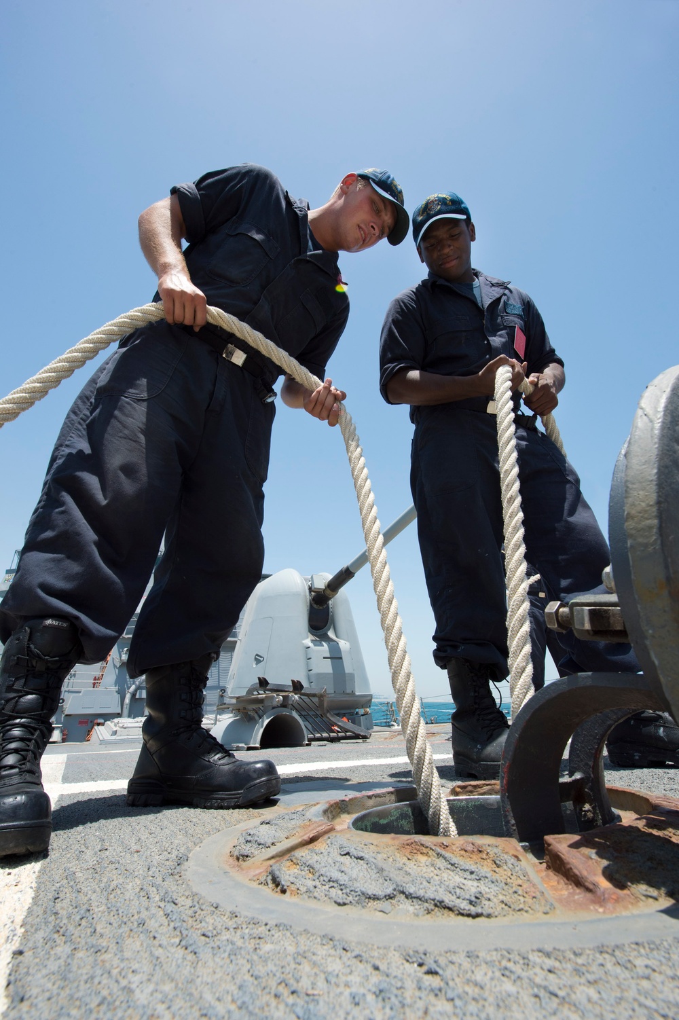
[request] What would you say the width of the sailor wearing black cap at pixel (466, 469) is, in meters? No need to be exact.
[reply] 0.4 meters
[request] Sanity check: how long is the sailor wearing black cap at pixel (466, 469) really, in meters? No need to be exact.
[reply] 1.6 meters
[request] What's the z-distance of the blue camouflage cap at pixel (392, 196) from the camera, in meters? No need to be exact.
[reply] 1.9 meters
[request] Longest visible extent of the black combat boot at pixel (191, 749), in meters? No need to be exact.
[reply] 0.3 meters
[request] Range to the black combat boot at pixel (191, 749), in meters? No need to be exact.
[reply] 1.5 meters
